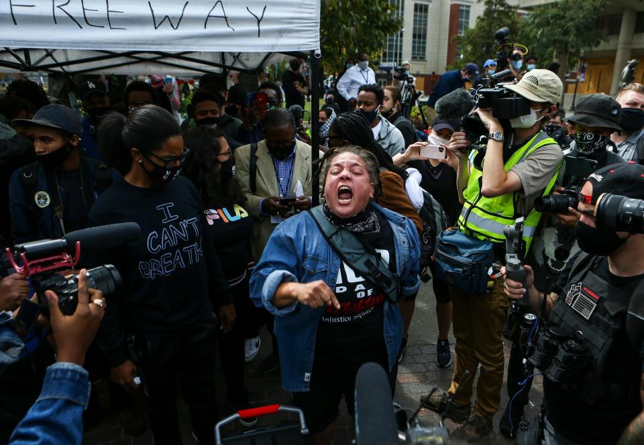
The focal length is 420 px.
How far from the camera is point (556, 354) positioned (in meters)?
1.87

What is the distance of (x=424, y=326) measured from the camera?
15.0 ft

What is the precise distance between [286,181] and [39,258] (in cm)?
244

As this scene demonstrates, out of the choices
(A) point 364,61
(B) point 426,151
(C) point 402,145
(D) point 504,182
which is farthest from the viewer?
(A) point 364,61

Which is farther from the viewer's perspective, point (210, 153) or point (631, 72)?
point (631, 72)

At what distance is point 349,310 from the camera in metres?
2.17

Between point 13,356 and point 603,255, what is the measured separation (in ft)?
7.44

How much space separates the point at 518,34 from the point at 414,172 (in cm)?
3195

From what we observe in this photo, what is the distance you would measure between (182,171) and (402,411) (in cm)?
254

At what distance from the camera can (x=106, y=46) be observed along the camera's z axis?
269 cm

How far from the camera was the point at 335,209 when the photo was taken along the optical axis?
2.19 metres

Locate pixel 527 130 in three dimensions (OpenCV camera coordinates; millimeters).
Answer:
(1325, -594, 2721)

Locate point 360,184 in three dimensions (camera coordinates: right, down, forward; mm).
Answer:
(202, -199, 2213)

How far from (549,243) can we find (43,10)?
3.50 meters

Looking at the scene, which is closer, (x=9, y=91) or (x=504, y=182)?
(x=504, y=182)

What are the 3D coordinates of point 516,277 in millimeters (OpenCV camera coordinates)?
(938, 263, 2033)

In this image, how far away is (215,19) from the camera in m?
2.84

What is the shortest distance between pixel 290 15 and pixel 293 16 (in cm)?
2

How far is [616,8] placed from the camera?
30859 millimetres

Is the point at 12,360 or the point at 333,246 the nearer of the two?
the point at 12,360

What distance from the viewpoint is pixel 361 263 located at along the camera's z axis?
216 cm

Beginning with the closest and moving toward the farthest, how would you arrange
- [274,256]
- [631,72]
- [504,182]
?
[274,256] < [504,182] < [631,72]

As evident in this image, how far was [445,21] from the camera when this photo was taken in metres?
56.9
